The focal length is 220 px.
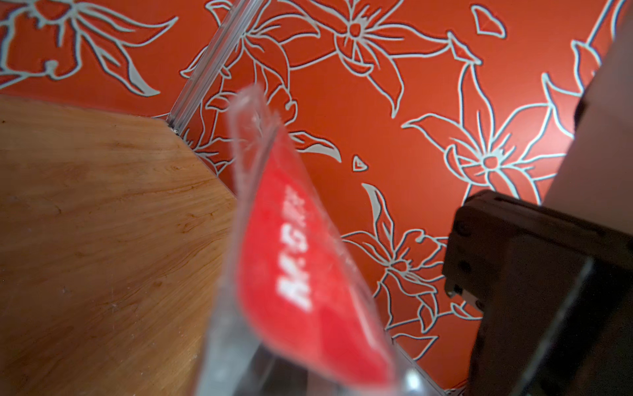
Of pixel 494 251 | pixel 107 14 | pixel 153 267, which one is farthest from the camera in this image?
pixel 107 14

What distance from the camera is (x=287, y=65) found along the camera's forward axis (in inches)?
21.37

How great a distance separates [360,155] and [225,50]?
0.422 metres

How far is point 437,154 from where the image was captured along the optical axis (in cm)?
49.6

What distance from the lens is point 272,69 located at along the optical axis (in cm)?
55.2

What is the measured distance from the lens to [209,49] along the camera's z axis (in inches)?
21.60

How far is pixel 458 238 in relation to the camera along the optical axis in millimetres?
107

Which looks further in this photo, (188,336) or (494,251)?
(188,336)

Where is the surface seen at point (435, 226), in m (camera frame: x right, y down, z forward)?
(0.272, 0.078, 0.524)

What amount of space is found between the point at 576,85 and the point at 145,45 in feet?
2.737

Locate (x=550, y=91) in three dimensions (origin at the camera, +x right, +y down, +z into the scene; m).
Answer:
(0.445, -0.181, 0.429)

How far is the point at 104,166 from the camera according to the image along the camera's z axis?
0.343 metres

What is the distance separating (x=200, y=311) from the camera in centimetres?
29.4

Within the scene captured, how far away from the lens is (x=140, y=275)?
273 millimetres

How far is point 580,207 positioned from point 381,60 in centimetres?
49.8

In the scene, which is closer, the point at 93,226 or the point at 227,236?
the point at 93,226

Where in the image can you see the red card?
(300, 256)

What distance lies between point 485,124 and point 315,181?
38.9 cm
